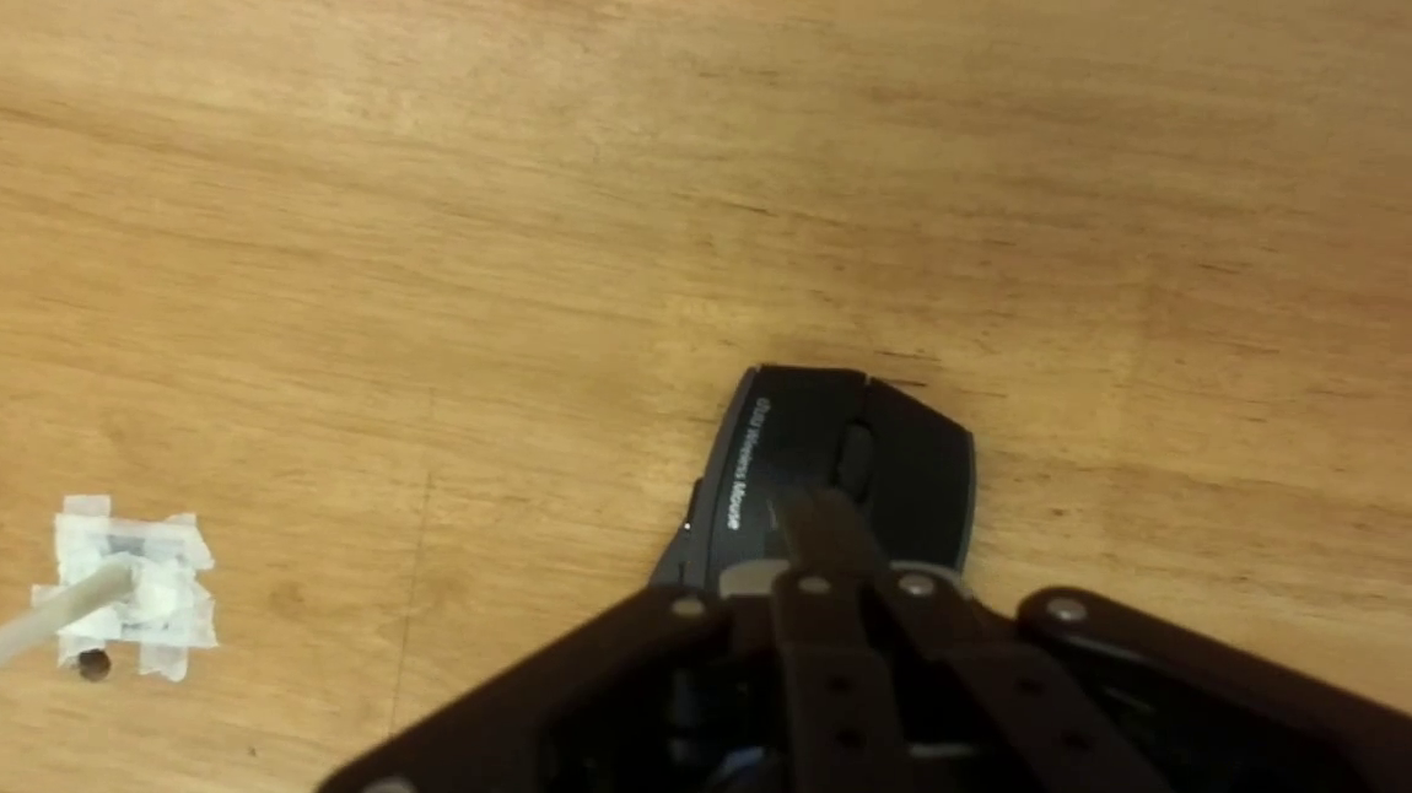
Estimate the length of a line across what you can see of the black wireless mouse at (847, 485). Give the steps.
Real size ~ 5.8 cm
Edges: (703, 476), (974, 493)
Apparent size = sqrt((974 - 703)**2 + (493 - 476)**2) = 272 px
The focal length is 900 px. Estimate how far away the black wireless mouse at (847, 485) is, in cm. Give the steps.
Distance from the camera = focal length * real size / apparent size = 900 * 5.8 / 272 = 19.2 cm
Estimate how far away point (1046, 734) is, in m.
0.090
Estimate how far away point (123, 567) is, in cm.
22.9
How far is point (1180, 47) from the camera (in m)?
0.199
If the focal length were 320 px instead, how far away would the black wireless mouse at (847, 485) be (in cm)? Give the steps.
Distance from the camera = focal length * real size / apparent size = 320 * 5.8 / 272 = 6.8 cm
